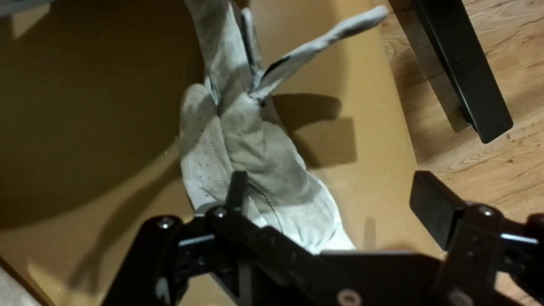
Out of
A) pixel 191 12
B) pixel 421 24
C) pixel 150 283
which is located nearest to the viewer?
pixel 150 283

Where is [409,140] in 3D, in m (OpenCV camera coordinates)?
(0.105, -0.010, 0.241)

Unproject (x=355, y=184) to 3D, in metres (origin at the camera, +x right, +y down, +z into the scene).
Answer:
(0.061, 0.023, 0.230)

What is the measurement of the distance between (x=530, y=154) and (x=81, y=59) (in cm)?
97.3

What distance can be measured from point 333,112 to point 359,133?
0.025m

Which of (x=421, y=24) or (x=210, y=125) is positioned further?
(x=421, y=24)

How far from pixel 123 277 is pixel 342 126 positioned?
0.175m

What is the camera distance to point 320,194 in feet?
0.687

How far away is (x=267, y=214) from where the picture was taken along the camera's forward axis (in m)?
0.201

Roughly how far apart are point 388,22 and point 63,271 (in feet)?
2.493

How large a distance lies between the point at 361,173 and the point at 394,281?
150mm

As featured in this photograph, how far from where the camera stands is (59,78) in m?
0.187

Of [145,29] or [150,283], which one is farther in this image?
[145,29]

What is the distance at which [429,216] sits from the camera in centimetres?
14.6

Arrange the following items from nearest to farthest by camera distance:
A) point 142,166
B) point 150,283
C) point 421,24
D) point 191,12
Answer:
point 150,283
point 191,12
point 142,166
point 421,24

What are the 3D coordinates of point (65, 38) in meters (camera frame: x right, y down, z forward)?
(-0.124, -0.068, 0.185)

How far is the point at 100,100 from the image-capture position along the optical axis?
19.1 cm

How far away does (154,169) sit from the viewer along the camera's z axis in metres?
0.199

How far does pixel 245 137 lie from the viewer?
0.604 ft

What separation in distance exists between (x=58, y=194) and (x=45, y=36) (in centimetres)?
9.5

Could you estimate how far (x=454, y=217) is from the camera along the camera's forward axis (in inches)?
4.98

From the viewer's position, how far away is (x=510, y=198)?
2.608 feet

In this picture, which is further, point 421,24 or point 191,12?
point 421,24
